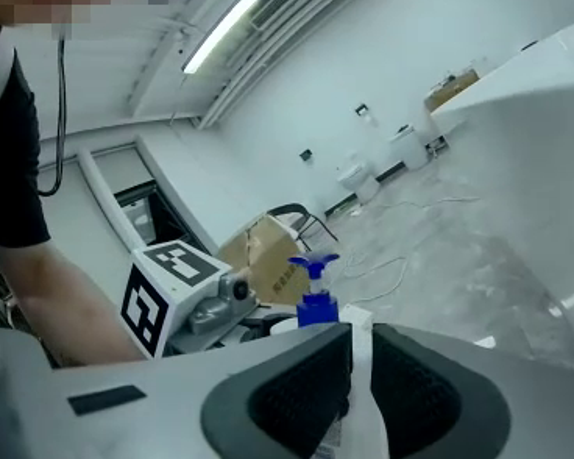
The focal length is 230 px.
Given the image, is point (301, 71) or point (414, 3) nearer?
point (414, 3)

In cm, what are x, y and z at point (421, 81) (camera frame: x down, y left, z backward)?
(-203.4, -173.2, -249.7)

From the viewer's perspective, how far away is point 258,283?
1.57 meters

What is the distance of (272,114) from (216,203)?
1.67 meters

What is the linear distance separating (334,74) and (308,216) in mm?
2295

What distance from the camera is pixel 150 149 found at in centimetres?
315.8

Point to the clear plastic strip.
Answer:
(339, 458)

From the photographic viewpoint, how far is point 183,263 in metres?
0.22

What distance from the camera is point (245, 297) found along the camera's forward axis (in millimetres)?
234

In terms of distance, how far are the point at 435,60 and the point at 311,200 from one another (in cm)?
289.1

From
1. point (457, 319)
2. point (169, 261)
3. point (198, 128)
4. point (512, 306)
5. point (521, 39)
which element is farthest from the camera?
point (198, 128)

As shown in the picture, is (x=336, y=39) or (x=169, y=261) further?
(x=336, y=39)

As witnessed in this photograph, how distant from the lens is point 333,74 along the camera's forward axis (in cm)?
301.4

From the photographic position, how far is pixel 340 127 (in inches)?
130.21

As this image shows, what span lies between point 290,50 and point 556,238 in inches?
157.26

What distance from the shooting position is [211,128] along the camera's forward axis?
4.17m

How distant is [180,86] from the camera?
3167 mm

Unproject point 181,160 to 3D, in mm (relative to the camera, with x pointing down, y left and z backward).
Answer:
(-979, 1580, -3454)
